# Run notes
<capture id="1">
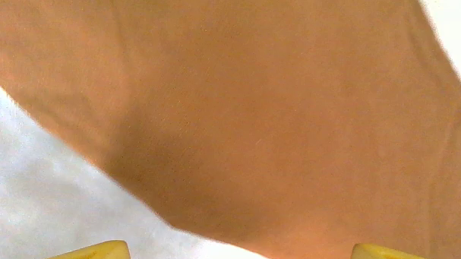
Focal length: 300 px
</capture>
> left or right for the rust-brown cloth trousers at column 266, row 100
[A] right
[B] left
[A] right
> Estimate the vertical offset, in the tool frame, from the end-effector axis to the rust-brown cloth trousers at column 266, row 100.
0.014m up
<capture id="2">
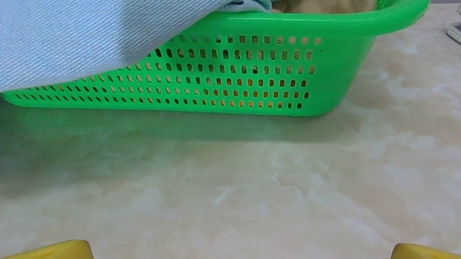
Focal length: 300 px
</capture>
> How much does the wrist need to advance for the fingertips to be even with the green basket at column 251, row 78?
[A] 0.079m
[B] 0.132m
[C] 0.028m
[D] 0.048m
[B] 0.132m
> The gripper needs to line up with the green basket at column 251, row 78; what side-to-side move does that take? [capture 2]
0.007m to the right
